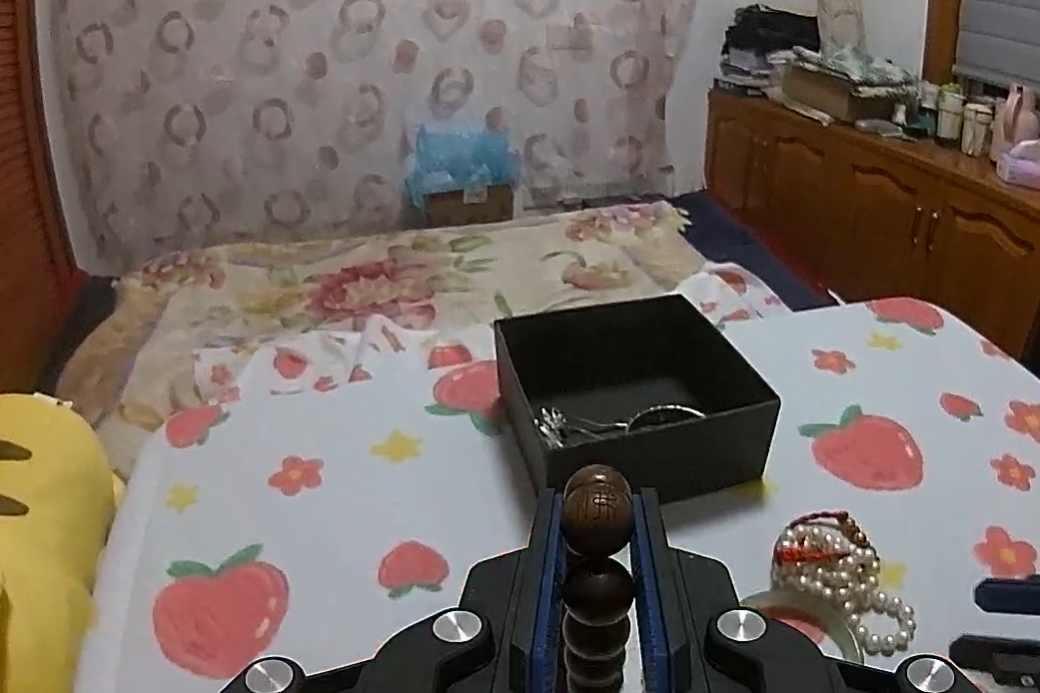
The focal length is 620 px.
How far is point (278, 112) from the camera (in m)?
1.721
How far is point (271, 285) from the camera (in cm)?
116.6
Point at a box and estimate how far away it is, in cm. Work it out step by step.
Position in the image: (497, 200)
Edge pixels: (423, 208), (514, 201)
Apparent span = sqrt((514 - 423)^2 + (208 - 201)^2) = 91 px
True span ≈ 29.7 cm
Depth = focal length * true span / apparent span = 620 * 29.7 / 91 = 202.4 cm
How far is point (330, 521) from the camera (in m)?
0.302
